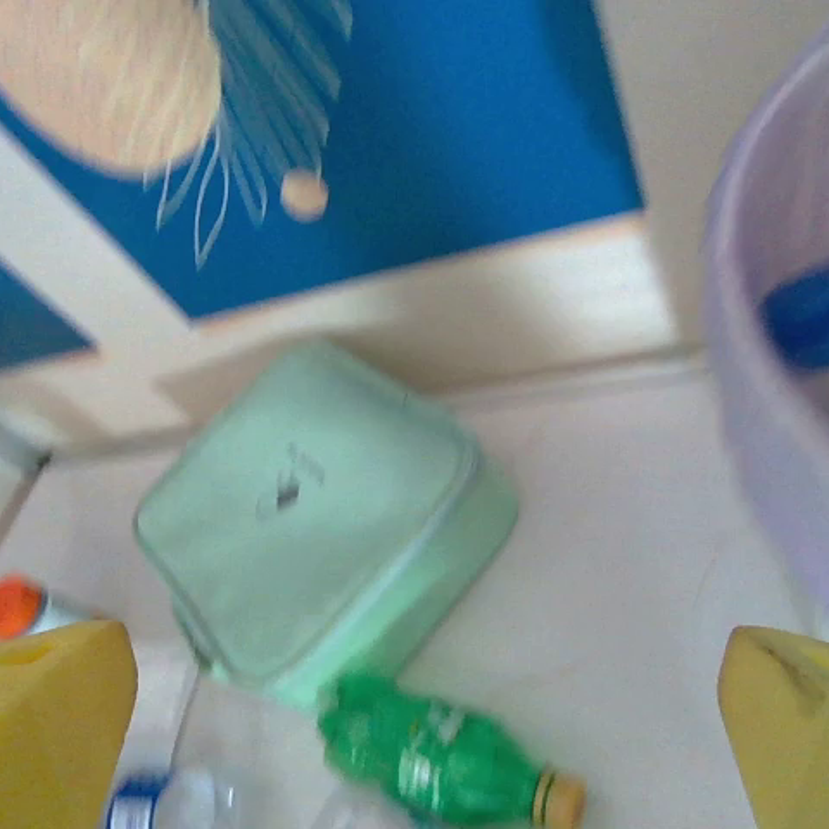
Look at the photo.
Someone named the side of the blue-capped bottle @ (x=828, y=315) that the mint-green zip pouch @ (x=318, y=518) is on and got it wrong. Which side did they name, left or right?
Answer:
right
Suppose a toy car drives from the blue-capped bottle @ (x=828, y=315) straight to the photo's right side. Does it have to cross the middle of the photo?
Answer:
no
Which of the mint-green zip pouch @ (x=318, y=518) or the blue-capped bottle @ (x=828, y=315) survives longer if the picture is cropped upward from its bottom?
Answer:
the blue-capped bottle
